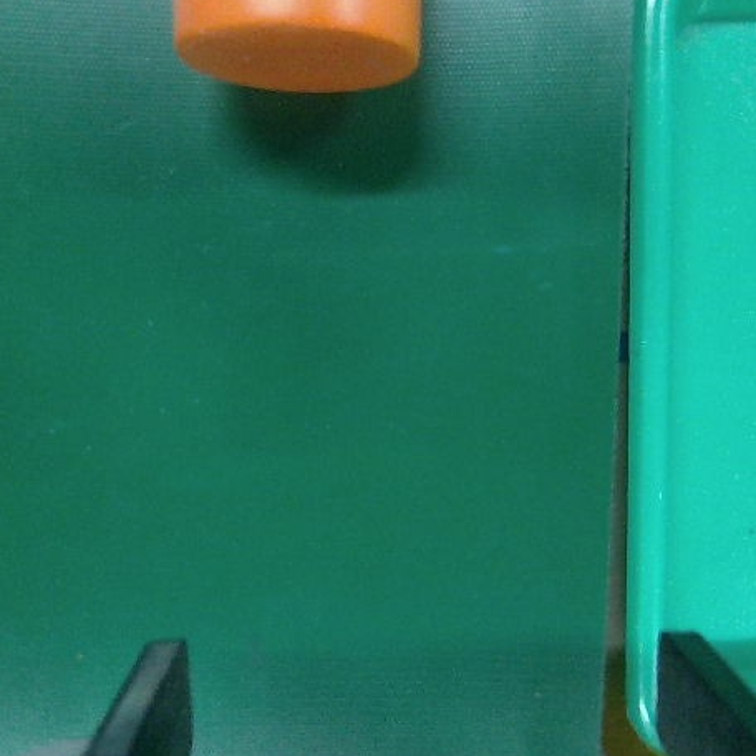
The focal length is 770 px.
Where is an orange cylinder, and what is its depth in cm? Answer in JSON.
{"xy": [285, 35], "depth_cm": 13.0}
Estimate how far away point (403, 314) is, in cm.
17.4
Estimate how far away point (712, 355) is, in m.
0.245
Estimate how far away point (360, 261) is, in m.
0.173
